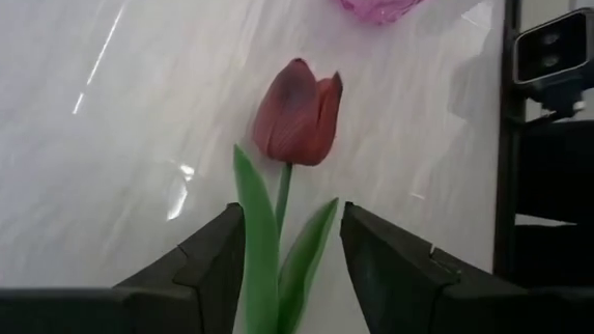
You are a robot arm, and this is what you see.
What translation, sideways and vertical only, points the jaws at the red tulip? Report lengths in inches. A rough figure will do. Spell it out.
Right zero inches, up one inch
